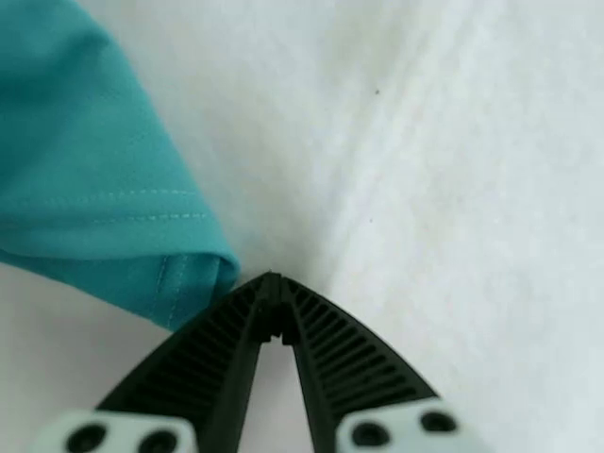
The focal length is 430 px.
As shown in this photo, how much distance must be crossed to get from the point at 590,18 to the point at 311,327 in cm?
11.3

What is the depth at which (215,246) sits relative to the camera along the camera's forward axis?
121 mm

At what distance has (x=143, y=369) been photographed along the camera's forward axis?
89mm

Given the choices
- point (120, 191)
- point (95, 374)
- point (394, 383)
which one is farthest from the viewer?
point (95, 374)

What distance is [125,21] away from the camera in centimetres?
12.0

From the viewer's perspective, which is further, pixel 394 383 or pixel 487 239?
pixel 487 239

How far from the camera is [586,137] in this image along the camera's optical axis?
122mm

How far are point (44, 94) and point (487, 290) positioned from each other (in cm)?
13.6

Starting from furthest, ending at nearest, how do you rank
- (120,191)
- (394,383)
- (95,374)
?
1. (95,374)
2. (120,191)
3. (394,383)

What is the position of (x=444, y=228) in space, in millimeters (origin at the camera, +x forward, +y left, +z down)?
(127, -43, 1)

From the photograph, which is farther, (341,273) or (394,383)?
(341,273)

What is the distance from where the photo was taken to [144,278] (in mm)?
123

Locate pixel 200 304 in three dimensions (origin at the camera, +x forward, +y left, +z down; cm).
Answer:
(12.6, 3.0, 2.3)

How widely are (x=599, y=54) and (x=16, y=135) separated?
0.513ft

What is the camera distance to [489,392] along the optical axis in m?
0.14

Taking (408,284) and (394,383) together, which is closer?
(394,383)

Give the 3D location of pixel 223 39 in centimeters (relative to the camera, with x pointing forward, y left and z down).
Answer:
(11.9, 2.2, -5.2)

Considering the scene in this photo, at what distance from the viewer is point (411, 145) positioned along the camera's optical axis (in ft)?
0.41

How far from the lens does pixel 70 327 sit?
0.14m

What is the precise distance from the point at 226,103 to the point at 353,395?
0.09 m

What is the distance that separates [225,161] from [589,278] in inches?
4.61

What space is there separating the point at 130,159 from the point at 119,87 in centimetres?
1.8

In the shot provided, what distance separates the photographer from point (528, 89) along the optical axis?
119mm
